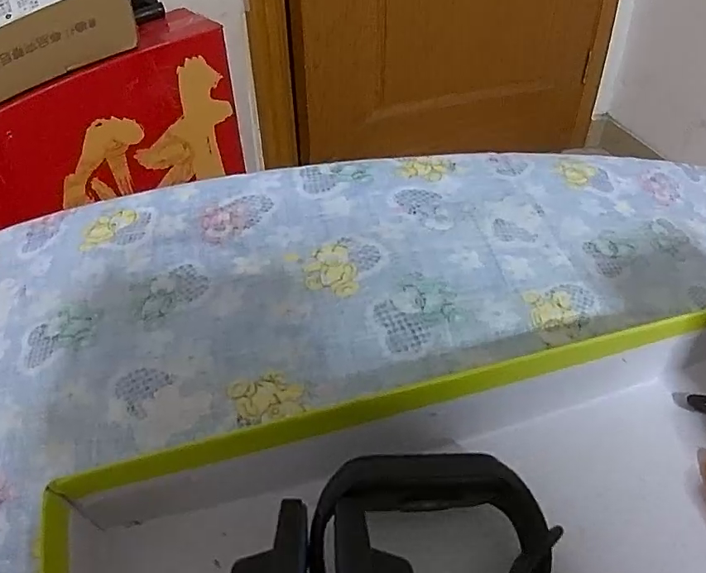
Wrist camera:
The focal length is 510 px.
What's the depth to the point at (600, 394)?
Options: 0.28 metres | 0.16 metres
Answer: 0.16 metres
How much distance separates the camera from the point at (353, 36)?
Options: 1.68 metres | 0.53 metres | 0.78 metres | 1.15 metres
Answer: 0.78 metres
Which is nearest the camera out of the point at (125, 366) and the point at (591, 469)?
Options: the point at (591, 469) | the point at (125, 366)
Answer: the point at (591, 469)
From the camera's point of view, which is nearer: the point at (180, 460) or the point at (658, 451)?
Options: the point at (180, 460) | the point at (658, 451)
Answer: the point at (180, 460)
